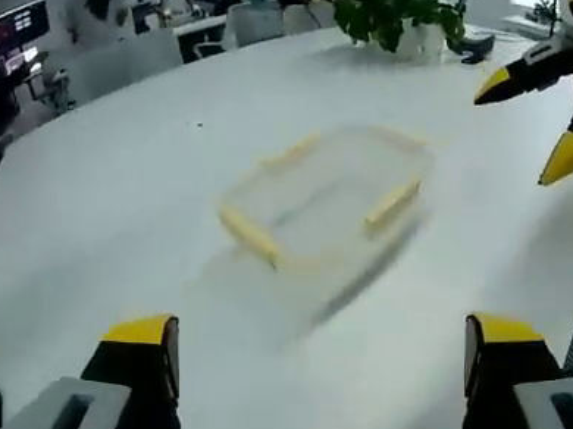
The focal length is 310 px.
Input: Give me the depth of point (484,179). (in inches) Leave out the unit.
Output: 12.5
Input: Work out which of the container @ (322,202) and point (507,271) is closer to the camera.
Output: point (507,271)
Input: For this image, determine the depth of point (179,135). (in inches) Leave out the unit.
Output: 20.2
